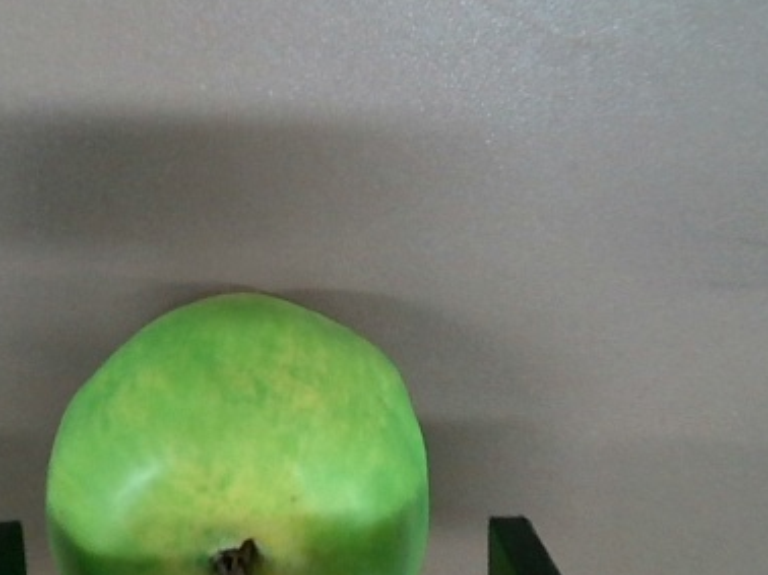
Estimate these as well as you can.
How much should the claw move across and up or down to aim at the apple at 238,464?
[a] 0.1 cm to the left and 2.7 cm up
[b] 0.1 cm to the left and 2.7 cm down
[a] 0.1 cm to the left and 2.7 cm up
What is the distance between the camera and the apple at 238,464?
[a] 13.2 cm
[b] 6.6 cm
[a] 13.2 cm
